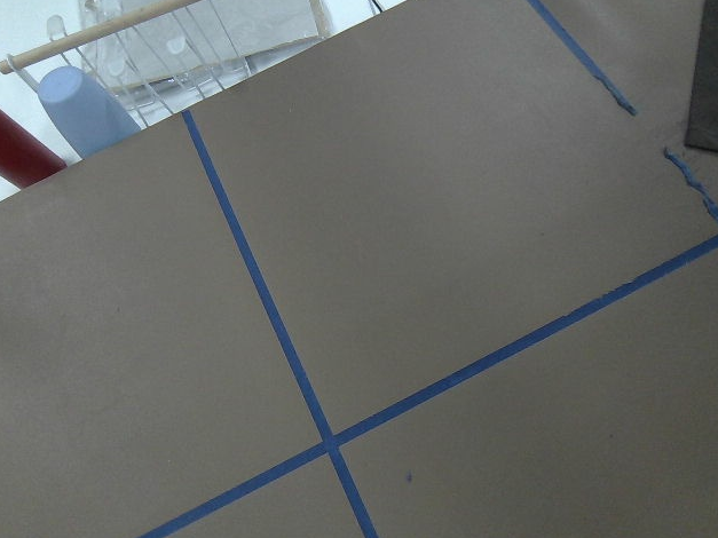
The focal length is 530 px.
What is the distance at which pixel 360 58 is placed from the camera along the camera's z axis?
23.42 inches

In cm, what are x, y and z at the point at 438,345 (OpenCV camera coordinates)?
(7.0, 6.8, 47.4)

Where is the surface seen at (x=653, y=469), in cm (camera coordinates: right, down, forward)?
(23.2, 15.9, 41.7)

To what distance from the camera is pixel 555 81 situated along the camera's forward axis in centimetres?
55.0

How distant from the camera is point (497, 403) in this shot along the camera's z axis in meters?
0.451

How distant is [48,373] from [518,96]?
1.786ft

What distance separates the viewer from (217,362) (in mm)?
498

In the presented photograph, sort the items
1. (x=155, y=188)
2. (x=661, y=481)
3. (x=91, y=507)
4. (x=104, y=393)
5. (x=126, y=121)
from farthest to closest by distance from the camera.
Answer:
1. (x=126, y=121)
2. (x=155, y=188)
3. (x=104, y=393)
4. (x=91, y=507)
5. (x=661, y=481)

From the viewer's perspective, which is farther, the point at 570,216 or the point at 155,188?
the point at 155,188

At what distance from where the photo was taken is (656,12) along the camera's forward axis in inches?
22.11

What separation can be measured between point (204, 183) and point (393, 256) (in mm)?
220

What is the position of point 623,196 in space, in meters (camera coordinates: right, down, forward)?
(0.248, -0.068, 0.498)

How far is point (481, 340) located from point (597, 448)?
124 mm

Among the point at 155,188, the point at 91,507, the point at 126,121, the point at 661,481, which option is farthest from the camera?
the point at 126,121

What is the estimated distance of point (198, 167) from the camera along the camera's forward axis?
22.63 inches

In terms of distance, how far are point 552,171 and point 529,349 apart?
0.179m

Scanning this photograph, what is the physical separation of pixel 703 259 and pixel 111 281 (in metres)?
0.561

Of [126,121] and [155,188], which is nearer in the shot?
[155,188]

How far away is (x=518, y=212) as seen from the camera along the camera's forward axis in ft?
1.663

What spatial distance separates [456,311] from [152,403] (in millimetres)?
292

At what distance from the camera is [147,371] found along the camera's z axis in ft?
1.654

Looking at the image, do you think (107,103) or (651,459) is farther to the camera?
(107,103)

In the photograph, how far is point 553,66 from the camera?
556mm
